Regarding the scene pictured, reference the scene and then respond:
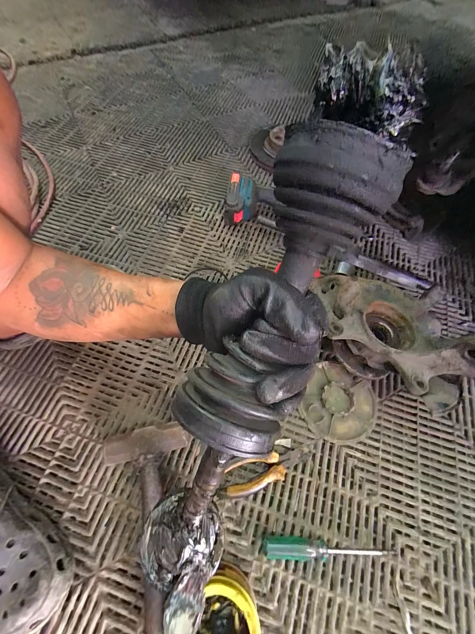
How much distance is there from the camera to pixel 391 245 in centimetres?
64.7

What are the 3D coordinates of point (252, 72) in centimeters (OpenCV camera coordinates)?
(5.3, -83.8, 89.2)

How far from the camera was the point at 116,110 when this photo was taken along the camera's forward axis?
818 millimetres

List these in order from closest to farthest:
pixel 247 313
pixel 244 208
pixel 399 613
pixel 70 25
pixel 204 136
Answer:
pixel 247 313, pixel 399 613, pixel 244 208, pixel 204 136, pixel 70 25

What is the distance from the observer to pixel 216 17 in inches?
39.13

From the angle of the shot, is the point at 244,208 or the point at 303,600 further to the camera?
the point at 244,208

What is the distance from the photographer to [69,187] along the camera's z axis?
69.0 cm

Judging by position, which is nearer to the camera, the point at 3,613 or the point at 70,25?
the point at 3,613

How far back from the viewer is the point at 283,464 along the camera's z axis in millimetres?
412

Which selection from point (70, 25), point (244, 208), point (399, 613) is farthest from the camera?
point (70, 25)

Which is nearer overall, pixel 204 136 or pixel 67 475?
pixel 67 475

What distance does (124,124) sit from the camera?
797 mm

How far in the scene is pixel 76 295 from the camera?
0.242 m

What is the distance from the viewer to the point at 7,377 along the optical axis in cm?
46.9

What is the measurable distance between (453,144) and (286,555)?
0.714m

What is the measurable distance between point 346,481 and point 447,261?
0.535 m

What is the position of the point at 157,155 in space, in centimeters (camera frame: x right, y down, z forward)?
(-23.1, -46.6, 75.1)

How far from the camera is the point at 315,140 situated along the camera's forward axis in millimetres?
137

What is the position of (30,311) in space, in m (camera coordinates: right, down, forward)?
(-0.194, -0.005, 0.244)

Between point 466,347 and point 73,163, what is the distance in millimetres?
963

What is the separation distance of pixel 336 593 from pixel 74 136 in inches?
46.74

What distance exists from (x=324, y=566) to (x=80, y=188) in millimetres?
938

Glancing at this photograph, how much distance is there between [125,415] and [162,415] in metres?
0.064
